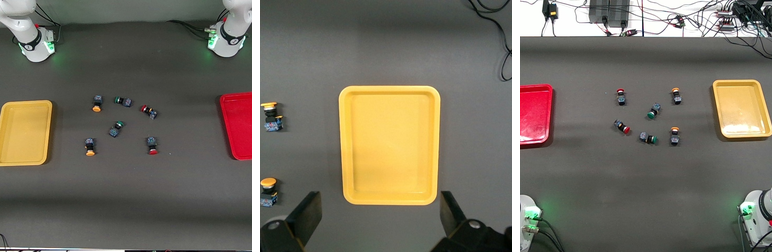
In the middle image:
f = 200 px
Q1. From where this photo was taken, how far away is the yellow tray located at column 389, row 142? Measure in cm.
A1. 57.8

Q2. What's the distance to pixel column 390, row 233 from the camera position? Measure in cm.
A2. 62.9

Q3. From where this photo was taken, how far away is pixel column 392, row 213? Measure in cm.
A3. 61.6

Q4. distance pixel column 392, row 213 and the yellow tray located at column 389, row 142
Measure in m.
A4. 0.223

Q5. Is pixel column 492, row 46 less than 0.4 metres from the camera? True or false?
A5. False

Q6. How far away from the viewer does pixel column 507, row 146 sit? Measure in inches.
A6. 22.2

